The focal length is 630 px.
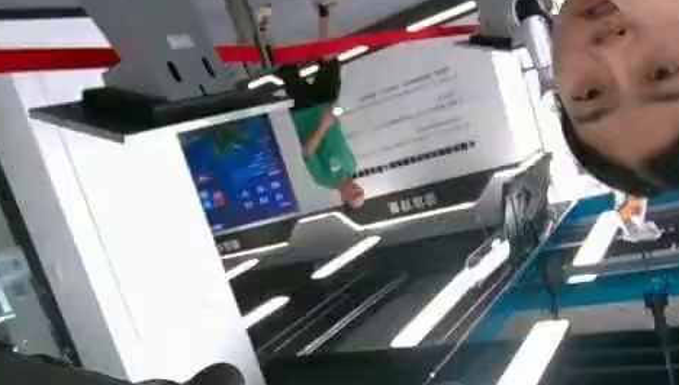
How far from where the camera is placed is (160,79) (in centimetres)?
130.4

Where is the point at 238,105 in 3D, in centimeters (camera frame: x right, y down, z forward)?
(-22.5, -19.0, 141.2)

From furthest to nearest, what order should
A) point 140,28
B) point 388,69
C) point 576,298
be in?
point 388,69, point 576,298, point 140,28

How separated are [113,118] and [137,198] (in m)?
2.544

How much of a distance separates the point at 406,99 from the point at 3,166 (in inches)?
200.94

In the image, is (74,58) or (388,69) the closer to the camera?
(74,58)

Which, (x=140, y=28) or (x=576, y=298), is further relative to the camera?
(x=576, y=298)

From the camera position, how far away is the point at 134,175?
3.685 metres

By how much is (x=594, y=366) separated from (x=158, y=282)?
2.578 m

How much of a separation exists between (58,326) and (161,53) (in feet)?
9.289

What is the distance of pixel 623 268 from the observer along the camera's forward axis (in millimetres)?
4480

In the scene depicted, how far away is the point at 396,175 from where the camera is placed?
7933mm

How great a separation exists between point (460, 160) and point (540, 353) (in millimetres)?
4338

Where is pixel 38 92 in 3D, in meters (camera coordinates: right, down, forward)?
(-1.602, -0.529, 3.333)

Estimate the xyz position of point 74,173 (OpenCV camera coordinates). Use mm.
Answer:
(-1440, -100, 3378)

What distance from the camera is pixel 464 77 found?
7.351m

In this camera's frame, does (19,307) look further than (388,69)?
No

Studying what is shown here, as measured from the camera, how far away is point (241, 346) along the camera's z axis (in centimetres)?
406.2

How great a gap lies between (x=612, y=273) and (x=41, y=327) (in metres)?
3.821

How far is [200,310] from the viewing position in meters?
3.860

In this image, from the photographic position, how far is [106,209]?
348.2cm

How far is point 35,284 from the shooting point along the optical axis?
3.564 metres

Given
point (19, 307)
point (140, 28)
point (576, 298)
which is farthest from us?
point (576, 298)
